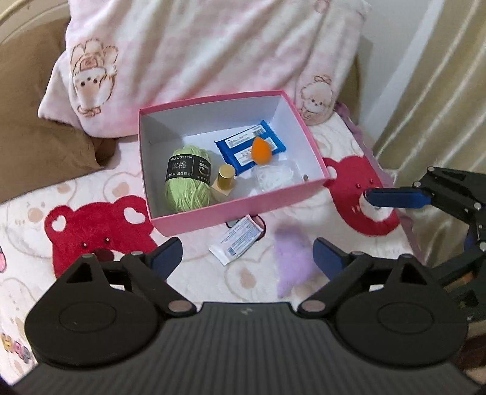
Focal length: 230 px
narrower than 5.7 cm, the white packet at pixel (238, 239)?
Yes
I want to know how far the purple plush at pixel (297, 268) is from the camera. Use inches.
14.9
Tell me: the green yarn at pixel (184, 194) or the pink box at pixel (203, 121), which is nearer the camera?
green yarn
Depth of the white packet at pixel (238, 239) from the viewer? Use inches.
14.9
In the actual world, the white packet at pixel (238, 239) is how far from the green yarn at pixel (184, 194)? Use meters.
0.118
